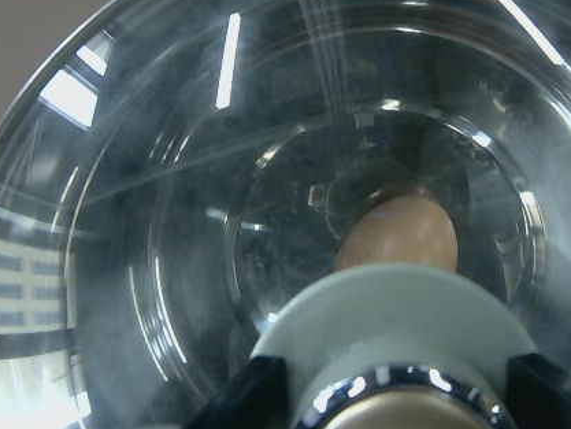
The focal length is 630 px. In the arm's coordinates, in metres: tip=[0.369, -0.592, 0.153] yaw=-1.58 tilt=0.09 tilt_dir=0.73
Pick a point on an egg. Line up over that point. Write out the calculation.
Egg: at (410, 228)
Where the gripper would land: (392, 369)
Error right in the image ≈ 0.009 m
Error up in the image ≈ 0.022 m
Image right, in the arm's axes = (cos(yaw), sin(yaw)) = (cos(-1.58), sin(-1.58)) = (-0.009, -1.000)
Image up, in the arm's axes = (-sin(yaw), cos(yaw)) = (1.000, -0.009)
Move = error right * image right + error up * image up = 0.009 * (-0.009, -1.000) + 0.022 * (1.000, -0.009) = (0.022, -0.009) m
New position = tip + move = (0.369, -0.592) + (0.022, -0.009) = (0.391, -0.601) m
Distance to move = sqrt(0.022^2 + (-0.009)^2) = 0.024 m
Lined up before moving (within 0.02 m)? 0.024 >= 0.02, so no
